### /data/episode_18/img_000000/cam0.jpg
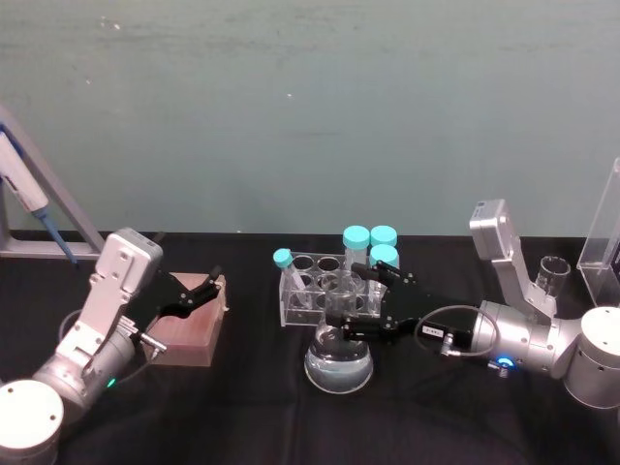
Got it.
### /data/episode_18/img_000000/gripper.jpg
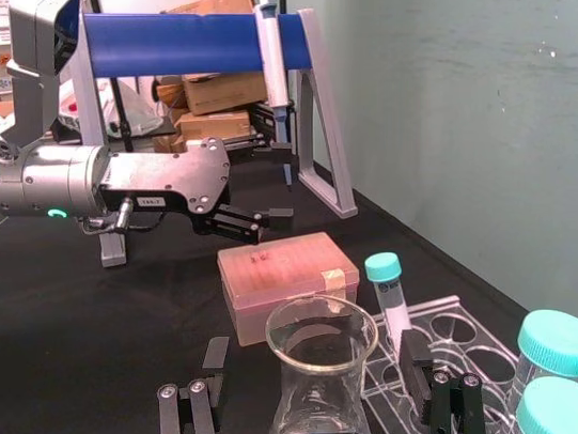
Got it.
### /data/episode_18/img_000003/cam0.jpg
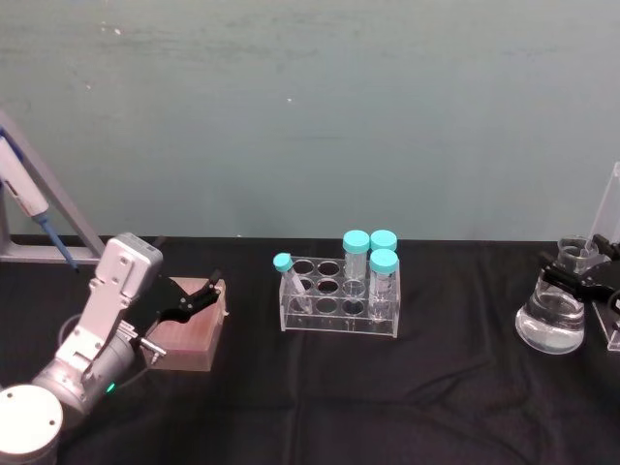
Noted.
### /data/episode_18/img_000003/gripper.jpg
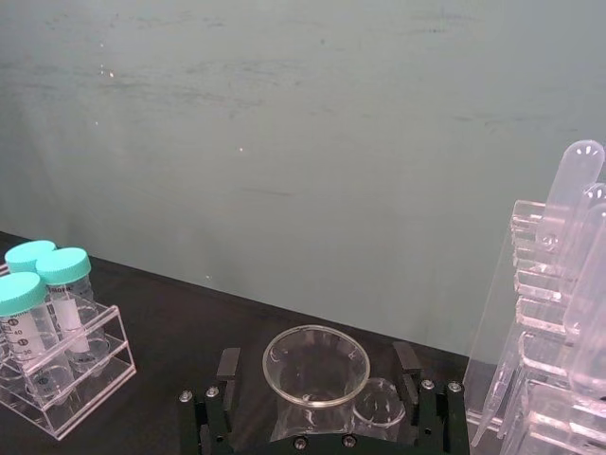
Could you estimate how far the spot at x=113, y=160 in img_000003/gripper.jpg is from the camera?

92.6 centimetres.

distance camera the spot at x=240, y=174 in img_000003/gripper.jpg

80.2 centimetres.

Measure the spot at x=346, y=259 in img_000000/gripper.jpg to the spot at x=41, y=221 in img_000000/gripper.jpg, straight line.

45.6 centimetres.

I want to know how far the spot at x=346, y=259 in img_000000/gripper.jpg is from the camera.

39.5 centimetres.

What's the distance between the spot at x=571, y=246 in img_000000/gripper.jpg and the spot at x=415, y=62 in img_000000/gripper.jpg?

55.3 centimetres.

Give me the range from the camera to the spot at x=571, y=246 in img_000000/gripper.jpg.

73.5 centimetres.

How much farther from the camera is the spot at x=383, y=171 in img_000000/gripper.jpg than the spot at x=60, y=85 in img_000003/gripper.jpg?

37.7 centimetres.

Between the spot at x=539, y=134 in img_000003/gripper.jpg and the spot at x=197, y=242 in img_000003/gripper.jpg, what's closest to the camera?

The spot at x=539, y=134 in img_000003/gripper.jpg.

